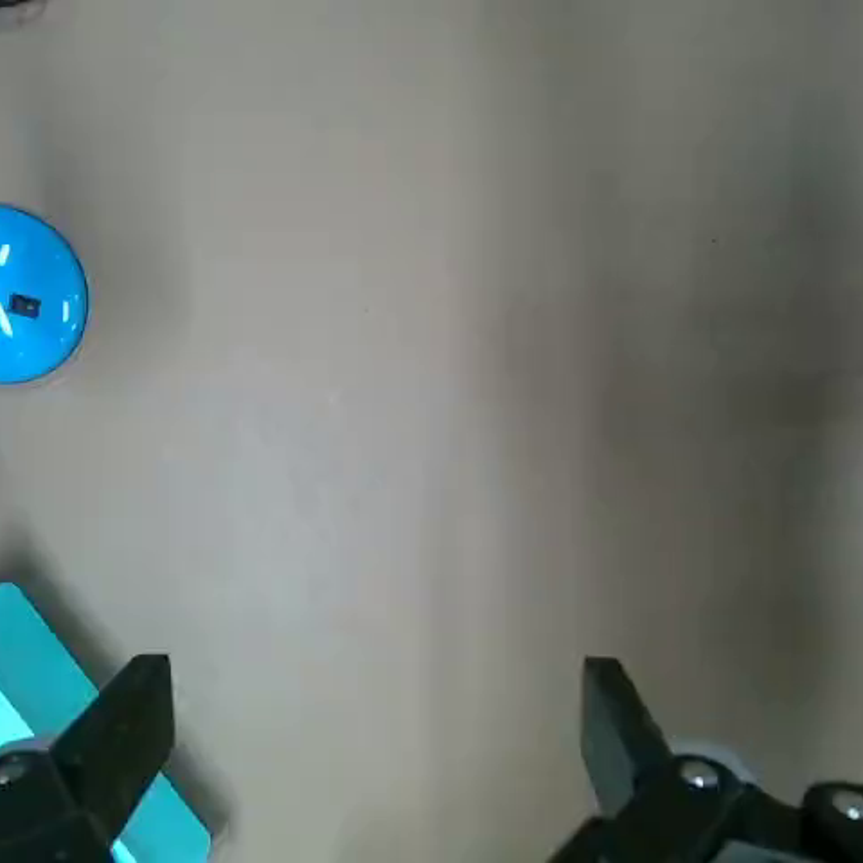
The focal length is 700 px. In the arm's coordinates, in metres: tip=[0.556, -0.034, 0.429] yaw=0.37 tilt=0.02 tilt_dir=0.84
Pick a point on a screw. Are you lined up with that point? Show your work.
Screw: pixel (849, 800)
Where the gripper would land: (406, 442)
Offset right in the picture ≈ 0.064 m
Offset up in the picture ≈ 0.012 m (as if seen from straight overhead; perspective puts the point's pixel below the landing spot)
Picture right, in the arm's axes = (cos(yaw), sin(yaw)) = (cos(0.37), sin(0.37)) = (0.932, 0.362)
Picture up, in the arm's axes = (-sin(yaw), cos(yaw)) = (-0.362, 0.932)
Move = offset right × picture right + offset up × picture up = 0.064 × (0.932, 0.362) + 0.012 × (-0.362, 0.932) = (0.055, 0.034) m
Goal = tip + move = (0.556, -0.034) + (0.055, 0.034) = (0.611, 0.000) m
Distance to move = √(0.055² + 0.034²) = 0.065 m
Lined up (within 0.02 m)? 0.065 ≥ 0.02, so no
